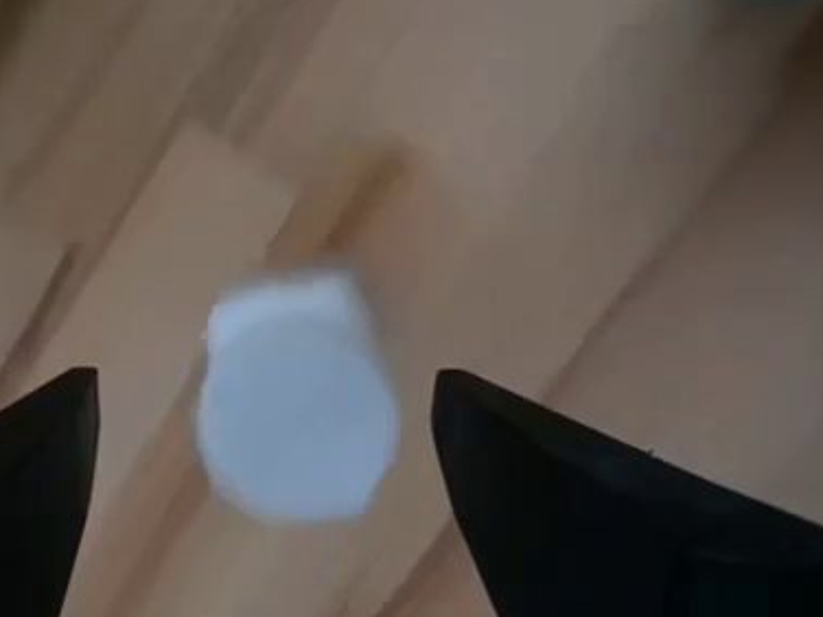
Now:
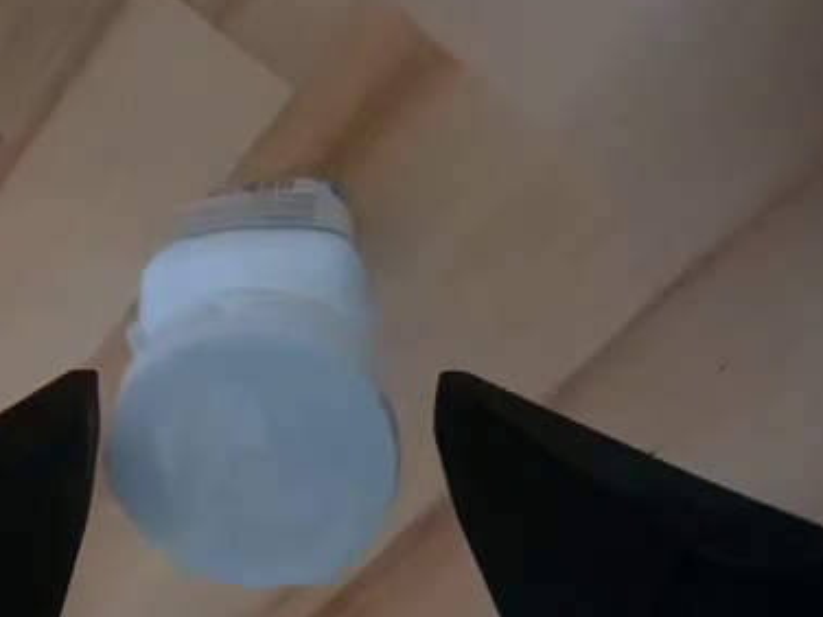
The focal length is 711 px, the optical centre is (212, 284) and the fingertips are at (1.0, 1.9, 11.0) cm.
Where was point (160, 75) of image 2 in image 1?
[201, 189]
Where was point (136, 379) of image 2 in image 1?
[205, 410]
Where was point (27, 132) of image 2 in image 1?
[103, 243]
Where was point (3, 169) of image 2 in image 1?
[84, 275]
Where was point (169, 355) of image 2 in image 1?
[234, 364]
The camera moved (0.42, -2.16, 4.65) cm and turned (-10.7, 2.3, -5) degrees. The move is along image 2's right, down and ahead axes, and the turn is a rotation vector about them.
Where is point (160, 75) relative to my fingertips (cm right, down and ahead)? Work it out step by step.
In image 1: (201, 189)
Lens distortion: small
Without the rotation = (201, 189) rotated by (10.7, -2.3, 5) degrees = (186, 47)
Parallax in y = 47 - 75 = -28 px
Pixels from centre = 47 - 284 = -237 px
Depth = (focal length · move down - pixels from centre · move ahead) / parallax = (711 · (-2.16) - (-237) · 4.65) / (-28) = (-1535.76 - (-1102.05)) / (-28) = -433.71 / (-28) = 15.5 cm
Right of the camera = (x - centre x) · depth / focal length = (160 - 212) · 15.5 / 711 = -1.1 cm
Down from the camera = (y - centre y) · depth / focal length = (75 - 284) · 15.5 / 711 = -4.6 cm
Offset = (right, down, depth) - fingertips = (-1.1, -4.6, 15.5) - (1.0, 1.9, 11.0) = (-2.1, -6.5, 4.5) cm
Between the fingers? no
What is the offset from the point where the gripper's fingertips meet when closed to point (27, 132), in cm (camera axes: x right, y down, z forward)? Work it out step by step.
In image 1: (103, 243)
Lens distortion: small
Without the rotation = (103, 243) rotated by (10.7, -2.3, 5) degrees = (80, 95)
Parallax in x = 80 - 27 = 53 px
Pixels from centre = 80 - 212 = -132 px
Depth = (focal length · move right - pixels from centre · move ahead) / parallax = (711 · 0.42 - (-132) · 4.65) / 53 = (298.62 - (-613.8)) / 53 = 912.42 / 53 = 17.2 cm
Right of the camera = (x - centre x) · depth / focal length = (27 - 212) · 17.2 / 711 = -4.5 cm
Down from the camera = (y - centre y) · depth / focal length = (132 - 284) · 17.2 / 711 = -3.7 cm
Offset = (right, down, depth) - fingertips = (-4.5, -3.7, 17.2) - (1.0, 1.9, 11.0) = (-5.5, -5.6, 6.2) cm
Between the fingers? no
